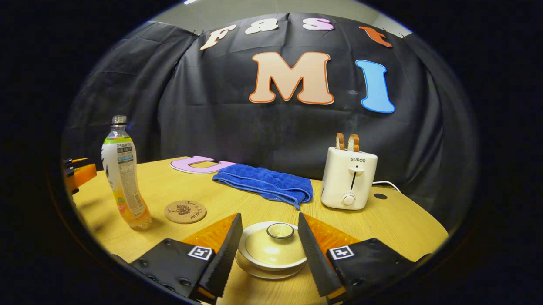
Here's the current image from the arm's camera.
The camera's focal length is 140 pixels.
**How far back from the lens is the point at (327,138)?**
23 inches

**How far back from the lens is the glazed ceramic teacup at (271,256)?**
4 inches

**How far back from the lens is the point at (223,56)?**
26 inches

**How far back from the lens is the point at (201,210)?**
10 inches

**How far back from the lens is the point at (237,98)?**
27 inches

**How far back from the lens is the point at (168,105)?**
31 inches

